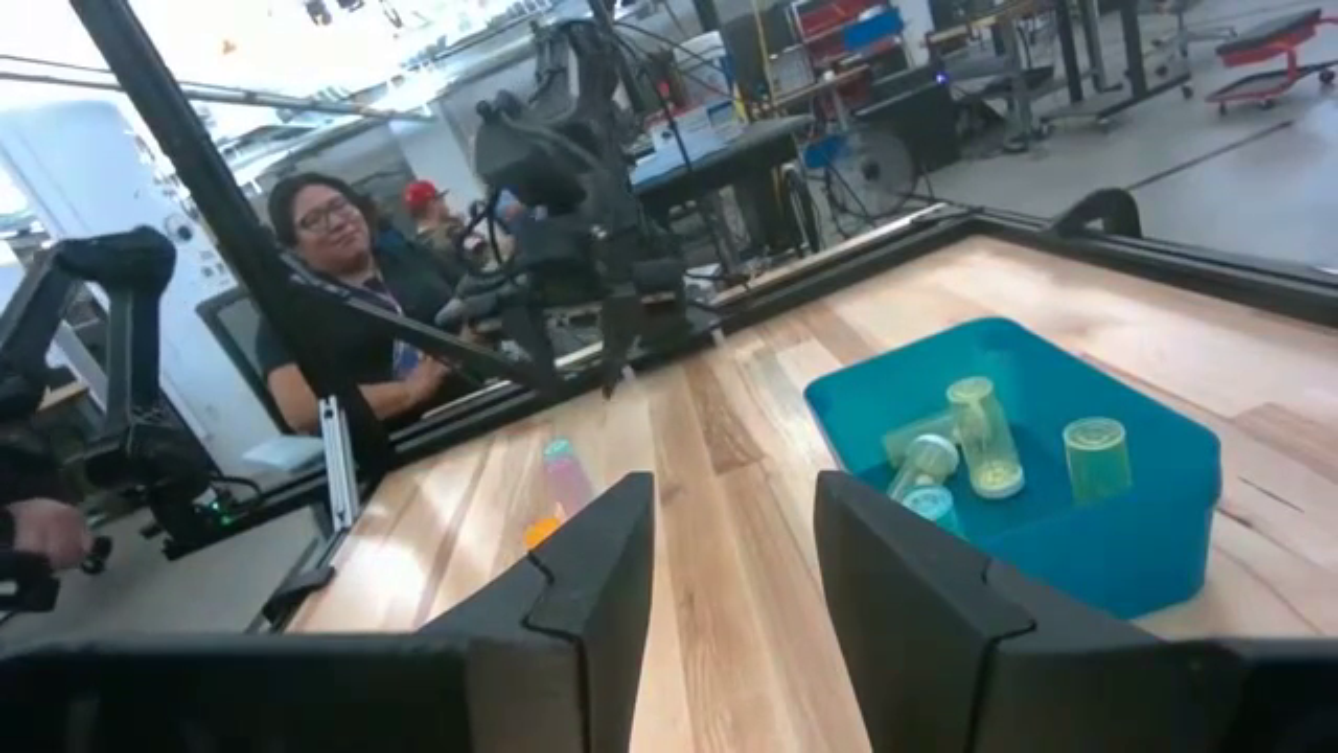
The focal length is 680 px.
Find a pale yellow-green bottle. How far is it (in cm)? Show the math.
Pixel: (973, 400)
Opposite edges: (965, 378), (1003, 496)
Size in pixels = √((1003 − 965)² + (496 − 378)²) = 124 px
True size ≈ 6.4 cm
Distance from the camera = focal length × true size / size in pixels = 680 × 6.4 / 124 = 35.1 cm
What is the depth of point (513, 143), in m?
0.521
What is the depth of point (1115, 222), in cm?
60.3
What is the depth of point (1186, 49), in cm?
373.7
